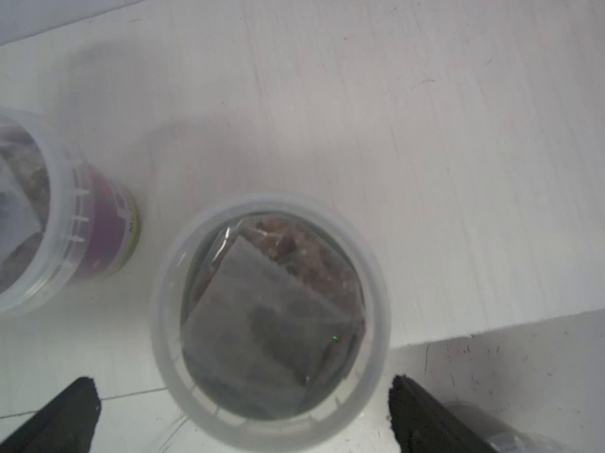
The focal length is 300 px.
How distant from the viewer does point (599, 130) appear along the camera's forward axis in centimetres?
16.5

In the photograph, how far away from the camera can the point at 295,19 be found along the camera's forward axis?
161 millimetres

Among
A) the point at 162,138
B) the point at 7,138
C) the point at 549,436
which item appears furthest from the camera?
the point at 549,436

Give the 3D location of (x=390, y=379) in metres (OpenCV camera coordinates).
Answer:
(0.055, 0.094, 0.210)

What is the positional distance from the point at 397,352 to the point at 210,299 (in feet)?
0.527

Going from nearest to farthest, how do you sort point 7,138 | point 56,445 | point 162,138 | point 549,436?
1. point 56,445
2. point 7,138
3. point 162,138
4. point 549,436

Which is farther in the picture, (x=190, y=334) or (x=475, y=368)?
(x=475, y=368)

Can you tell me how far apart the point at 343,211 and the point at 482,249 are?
6.4cm

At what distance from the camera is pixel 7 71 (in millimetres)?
147

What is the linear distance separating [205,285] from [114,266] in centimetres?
7.6

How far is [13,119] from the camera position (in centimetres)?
8.2

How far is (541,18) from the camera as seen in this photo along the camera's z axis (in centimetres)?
16.8

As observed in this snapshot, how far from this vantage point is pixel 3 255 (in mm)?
84

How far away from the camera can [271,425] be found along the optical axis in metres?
0.090

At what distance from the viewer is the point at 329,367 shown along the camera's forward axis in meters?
0.093

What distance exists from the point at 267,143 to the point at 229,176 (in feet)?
0.084

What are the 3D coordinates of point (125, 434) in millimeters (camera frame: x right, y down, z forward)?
(-126, 139, 193)

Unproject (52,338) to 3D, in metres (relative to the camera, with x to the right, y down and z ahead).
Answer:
(-0.132, 0.056, 0.136)

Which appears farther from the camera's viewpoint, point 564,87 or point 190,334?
point 564,87

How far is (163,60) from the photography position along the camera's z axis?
0.154m

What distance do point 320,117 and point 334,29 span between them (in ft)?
0.148

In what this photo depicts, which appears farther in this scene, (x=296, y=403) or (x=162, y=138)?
(x=162, y=138)

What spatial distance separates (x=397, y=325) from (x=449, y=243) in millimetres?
43
